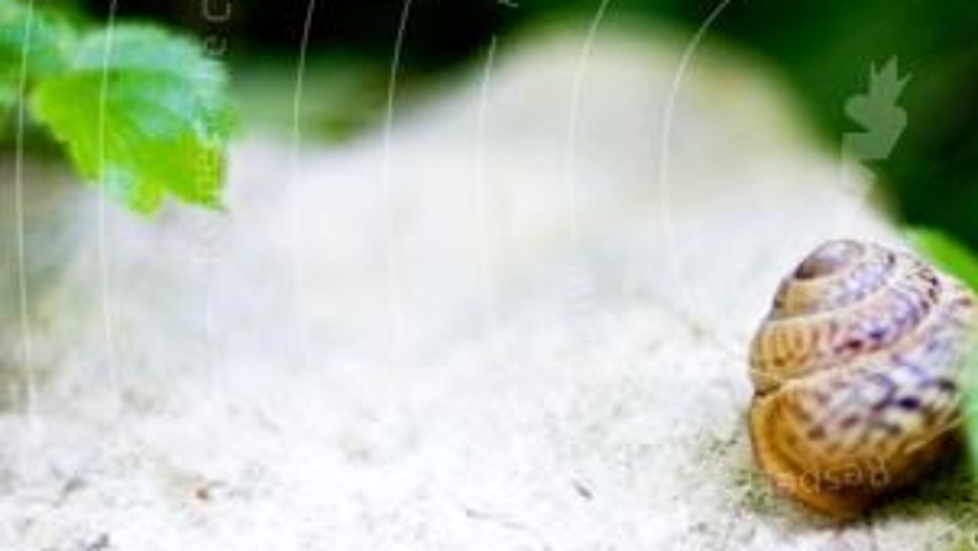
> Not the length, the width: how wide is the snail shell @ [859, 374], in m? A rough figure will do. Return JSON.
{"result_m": 0.03}
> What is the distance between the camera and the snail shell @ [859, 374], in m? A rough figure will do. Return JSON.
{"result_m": 0.35}
